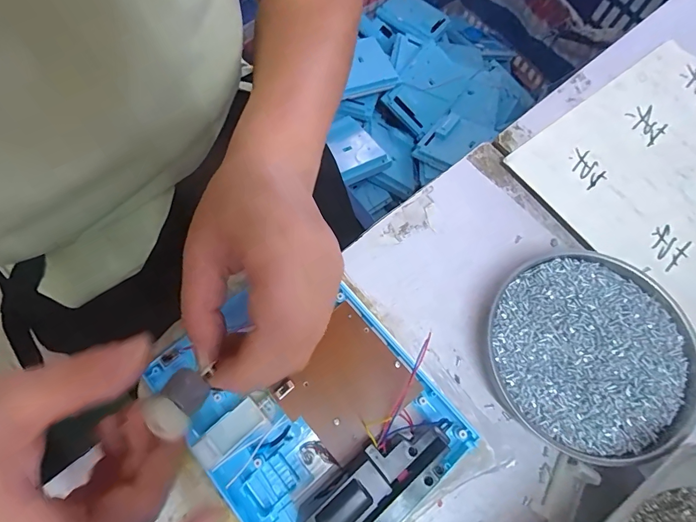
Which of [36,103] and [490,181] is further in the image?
[490,181]

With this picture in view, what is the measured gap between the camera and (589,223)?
0.322m

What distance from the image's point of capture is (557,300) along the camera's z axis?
295 millimetres

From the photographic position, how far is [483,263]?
1.046 ft

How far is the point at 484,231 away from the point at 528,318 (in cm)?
7.6

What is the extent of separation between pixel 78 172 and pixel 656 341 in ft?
1.246

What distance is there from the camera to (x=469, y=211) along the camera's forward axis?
33.1cm

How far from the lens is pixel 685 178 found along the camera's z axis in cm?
34.7

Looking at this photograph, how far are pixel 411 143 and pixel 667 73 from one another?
52.7 cm

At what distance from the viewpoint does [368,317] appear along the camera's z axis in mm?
256

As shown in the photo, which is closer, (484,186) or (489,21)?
(484,186)

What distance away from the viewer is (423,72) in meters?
0.854

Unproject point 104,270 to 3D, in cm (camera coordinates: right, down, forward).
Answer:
(-21.1, 0.8, 32.6)

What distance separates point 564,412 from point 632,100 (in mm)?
282

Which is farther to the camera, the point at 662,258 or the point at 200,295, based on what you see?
the point at 662,258

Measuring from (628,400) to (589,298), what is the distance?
6.9cm

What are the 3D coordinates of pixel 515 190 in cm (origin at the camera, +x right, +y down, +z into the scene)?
(13.8, -5.9, 34.0)

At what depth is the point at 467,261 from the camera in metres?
0.318

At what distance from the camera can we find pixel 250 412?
0.236 m

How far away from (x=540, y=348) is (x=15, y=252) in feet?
1.120

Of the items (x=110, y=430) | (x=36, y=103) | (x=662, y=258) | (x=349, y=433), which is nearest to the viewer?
(x=36, y=103)

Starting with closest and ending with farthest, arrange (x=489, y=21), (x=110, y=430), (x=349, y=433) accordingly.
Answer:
(x=110, y=430)
(x=349, y=433)
(x=489, y=21)

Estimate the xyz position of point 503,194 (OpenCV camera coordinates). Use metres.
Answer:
(0.128, -0.055, 0.339)
